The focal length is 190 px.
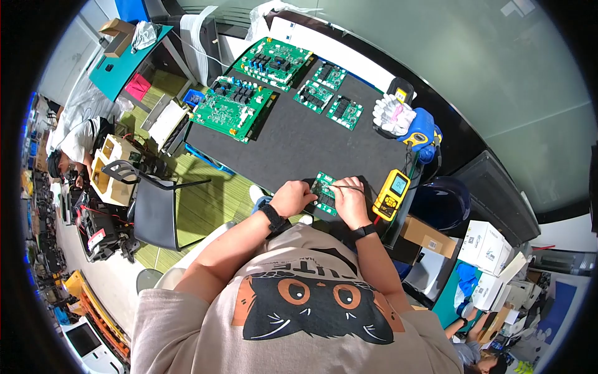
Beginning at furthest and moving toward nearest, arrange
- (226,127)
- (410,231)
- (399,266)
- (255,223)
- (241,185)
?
1. (241,185)
2. (399,266)
3. (410,231)
4. (226,127)
5. (255,223)

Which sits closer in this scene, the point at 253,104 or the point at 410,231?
the point at 253,104

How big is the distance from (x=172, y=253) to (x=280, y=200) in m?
1.398

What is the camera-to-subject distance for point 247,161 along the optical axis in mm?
494

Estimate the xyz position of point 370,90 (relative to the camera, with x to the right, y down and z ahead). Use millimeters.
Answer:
(194, -330, 556)

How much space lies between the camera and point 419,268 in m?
1.068

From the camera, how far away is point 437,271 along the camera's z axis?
894 millimetres

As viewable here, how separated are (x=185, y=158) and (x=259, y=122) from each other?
1.122 m

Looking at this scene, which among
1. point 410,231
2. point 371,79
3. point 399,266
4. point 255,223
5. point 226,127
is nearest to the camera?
point 255,223

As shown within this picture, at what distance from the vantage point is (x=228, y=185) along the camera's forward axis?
50.61 inches

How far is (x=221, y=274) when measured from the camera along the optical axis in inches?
11.34

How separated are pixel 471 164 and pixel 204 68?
6.107ft

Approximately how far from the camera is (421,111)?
47.9 cm

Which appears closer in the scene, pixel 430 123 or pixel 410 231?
pixel 430 123

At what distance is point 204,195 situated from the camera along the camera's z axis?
50.35 inches

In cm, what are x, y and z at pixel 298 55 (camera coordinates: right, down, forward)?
(-4.4, -42.2, 49.2)

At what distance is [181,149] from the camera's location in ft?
3.484

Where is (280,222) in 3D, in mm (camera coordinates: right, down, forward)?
(-65, 66, 376)

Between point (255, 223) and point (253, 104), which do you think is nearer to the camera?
point (255, 223)

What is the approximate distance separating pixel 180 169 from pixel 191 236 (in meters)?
0.522

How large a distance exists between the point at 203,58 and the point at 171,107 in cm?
46.8

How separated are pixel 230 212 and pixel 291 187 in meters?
1.035

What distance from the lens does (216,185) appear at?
1.276 meters
